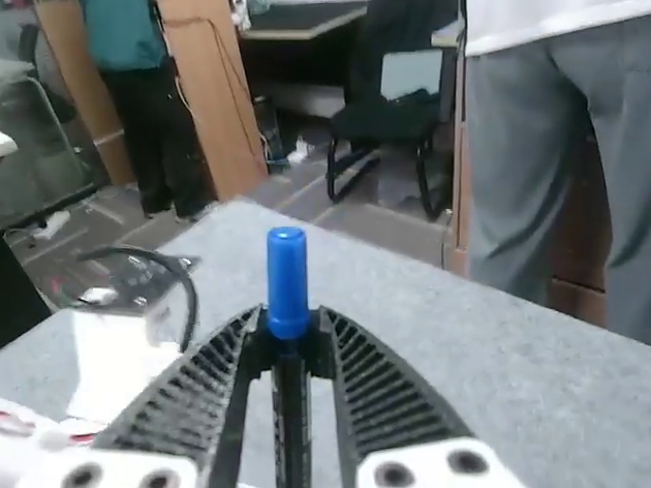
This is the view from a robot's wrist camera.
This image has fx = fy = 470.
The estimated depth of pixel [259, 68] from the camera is 230.9 centimeters.
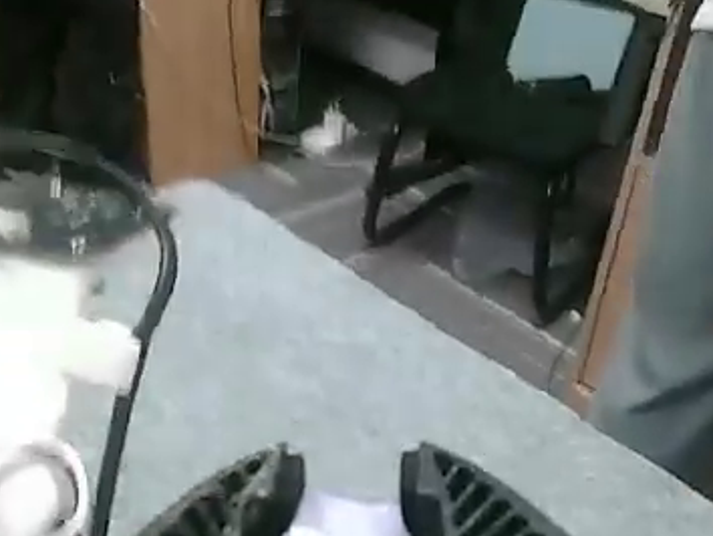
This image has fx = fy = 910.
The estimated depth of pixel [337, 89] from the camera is 249.9 centimeters.
